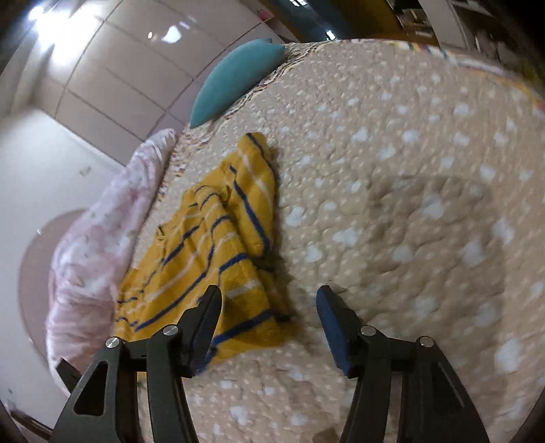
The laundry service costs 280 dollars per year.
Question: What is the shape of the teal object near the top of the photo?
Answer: Rounded and elongated

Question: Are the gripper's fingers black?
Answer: Yes, they are black

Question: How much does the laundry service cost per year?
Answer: 280 dollars

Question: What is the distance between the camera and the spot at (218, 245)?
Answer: roughly 0.144 m

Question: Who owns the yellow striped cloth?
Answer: The photo can't tell me who owns the yellow striped cloth.

